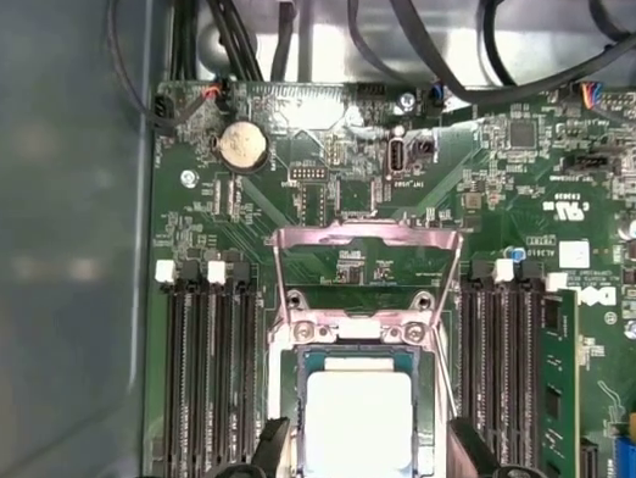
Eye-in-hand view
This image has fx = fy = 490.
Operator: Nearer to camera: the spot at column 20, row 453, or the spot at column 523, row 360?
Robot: The spot at column 20, row 453, it seems.
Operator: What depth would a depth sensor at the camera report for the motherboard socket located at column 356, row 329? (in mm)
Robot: Depth: 203 mm.
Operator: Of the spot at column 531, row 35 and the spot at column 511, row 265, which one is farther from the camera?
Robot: That's the spot at column 531, row 35.
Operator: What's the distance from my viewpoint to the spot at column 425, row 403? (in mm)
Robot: It's 204 mm away.
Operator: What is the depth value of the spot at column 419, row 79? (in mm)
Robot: 224 mm.
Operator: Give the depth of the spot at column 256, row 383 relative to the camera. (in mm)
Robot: Maybe 207 mm.
